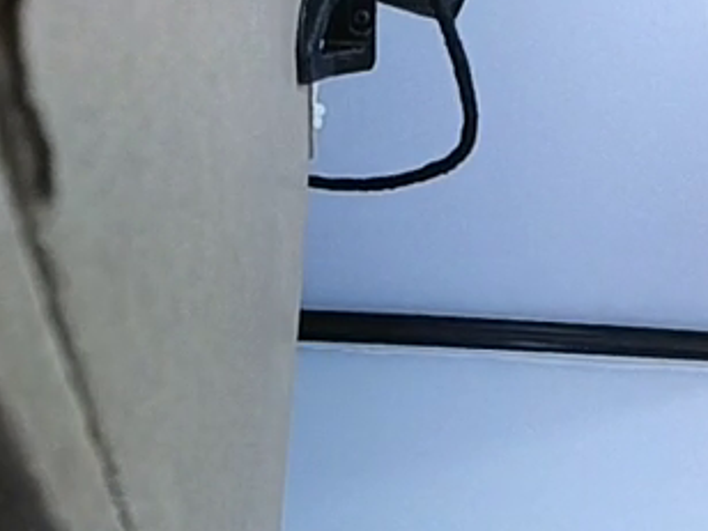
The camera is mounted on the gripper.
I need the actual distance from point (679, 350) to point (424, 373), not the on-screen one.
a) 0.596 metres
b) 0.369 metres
b)
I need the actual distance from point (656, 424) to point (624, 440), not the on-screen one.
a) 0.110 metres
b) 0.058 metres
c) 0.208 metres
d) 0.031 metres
b)
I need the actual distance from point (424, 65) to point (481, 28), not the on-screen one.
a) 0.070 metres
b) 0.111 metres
a)
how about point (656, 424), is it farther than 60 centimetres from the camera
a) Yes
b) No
a)
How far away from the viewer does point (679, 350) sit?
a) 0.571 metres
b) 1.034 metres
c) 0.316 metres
b)
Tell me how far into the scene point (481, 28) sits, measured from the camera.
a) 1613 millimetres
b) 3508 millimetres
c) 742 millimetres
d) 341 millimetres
c)
